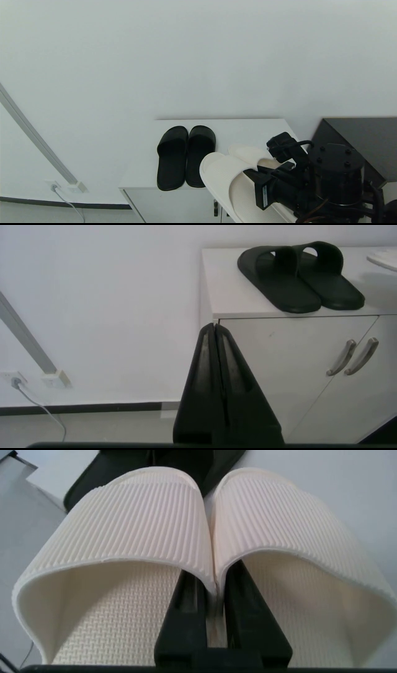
Input: What depth would a depth sensor at the camera report for the cabinet doors at 291,368 (inches)? Roughly is fine. Reply in plain English.
Output: It's 13 inches away.
Input: Tell me the distance between the cabinet doors at 291,368 and the point at 13,411. Measure in inches. Roughly is fine. Reply in plain English.
Output: I'd say 41 inches.
Input: From this vantage point, how far off is the point at 67,334 (inches)? Roughly is fine. Reply in plain English.
Output: It's 23 inches away.
Input: What distance is the point at 331,396 from the camera at (inches)? Roughly is fine. Reply in plain English.
Output: About 16 inches.
